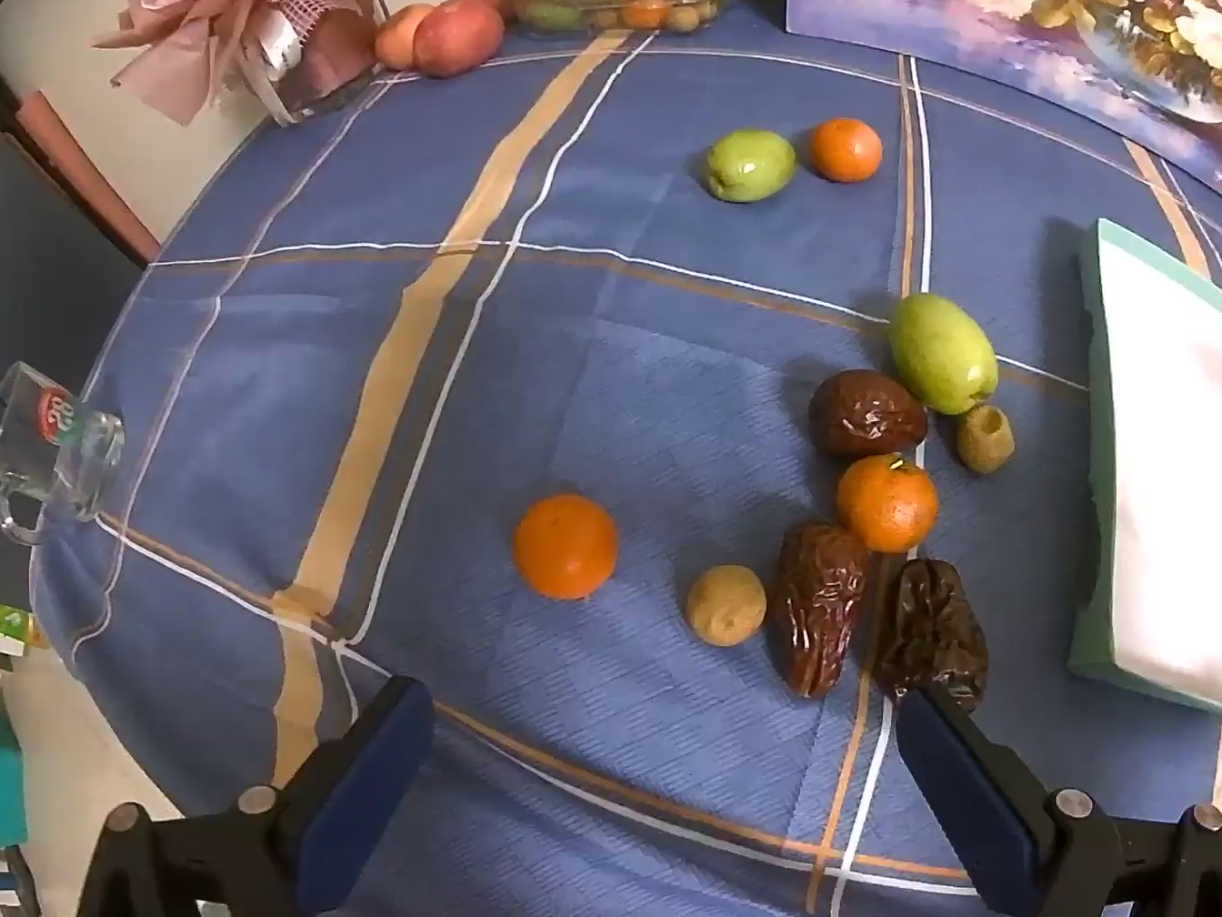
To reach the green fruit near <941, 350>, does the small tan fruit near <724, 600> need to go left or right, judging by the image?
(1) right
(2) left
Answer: (1)
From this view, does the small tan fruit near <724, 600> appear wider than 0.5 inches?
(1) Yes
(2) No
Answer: (1)
